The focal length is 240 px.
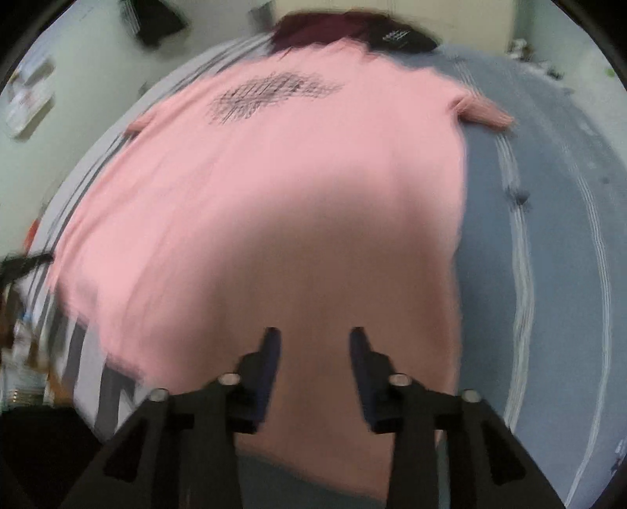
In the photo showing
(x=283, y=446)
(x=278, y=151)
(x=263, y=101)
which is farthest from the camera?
(x=263, y=101)

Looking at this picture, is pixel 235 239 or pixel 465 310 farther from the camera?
pixel 235 239

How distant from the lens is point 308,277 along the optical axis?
17.8 cm

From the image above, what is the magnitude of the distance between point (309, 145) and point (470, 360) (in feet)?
0.823

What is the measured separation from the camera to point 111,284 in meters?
0.202

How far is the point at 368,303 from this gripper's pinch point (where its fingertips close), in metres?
0.051

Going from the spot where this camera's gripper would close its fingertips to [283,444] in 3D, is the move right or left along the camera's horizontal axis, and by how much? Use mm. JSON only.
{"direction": "left", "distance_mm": 24}

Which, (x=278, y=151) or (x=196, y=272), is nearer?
(x=196, y=272)

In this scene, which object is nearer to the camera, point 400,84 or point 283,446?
point 283,446

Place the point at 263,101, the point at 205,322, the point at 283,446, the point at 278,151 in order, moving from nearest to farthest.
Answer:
the point at 283,446 < the point at 205,322 < the point at 278,151 < the point at 263,101

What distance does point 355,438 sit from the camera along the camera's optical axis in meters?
0.128

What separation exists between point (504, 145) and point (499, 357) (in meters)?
0.274

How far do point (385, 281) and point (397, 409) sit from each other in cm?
11.1

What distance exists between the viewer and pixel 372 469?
0.116 m

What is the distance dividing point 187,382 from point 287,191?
0.185 meters

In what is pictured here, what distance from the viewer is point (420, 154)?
21.6 cm

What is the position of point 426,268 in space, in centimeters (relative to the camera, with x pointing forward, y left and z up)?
(16.9, -8.2, 0.1)

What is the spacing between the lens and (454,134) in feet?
0.742

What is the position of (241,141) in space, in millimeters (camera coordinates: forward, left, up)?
(260, 92, 158)

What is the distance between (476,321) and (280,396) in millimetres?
150

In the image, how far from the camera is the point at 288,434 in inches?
5.27

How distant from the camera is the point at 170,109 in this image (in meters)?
0.381

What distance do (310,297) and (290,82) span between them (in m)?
0.382

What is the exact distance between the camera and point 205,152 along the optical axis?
0.265 m

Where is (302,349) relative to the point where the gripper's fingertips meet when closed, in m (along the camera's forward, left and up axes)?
(0.028, 0.011, -0.018)

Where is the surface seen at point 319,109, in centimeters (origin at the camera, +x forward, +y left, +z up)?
(27.1, -0.3, 21.1)

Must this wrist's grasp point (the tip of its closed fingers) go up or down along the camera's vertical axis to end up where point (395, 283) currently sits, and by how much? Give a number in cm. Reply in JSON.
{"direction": "up", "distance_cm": 2.7}
